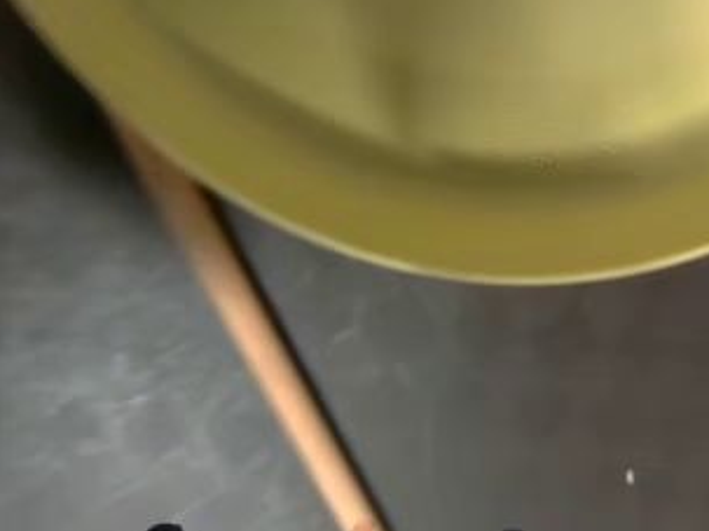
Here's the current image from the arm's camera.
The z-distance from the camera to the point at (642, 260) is 13.1 cm.
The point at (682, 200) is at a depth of 13.9 cm.
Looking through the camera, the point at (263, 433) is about 15.2 cm away.
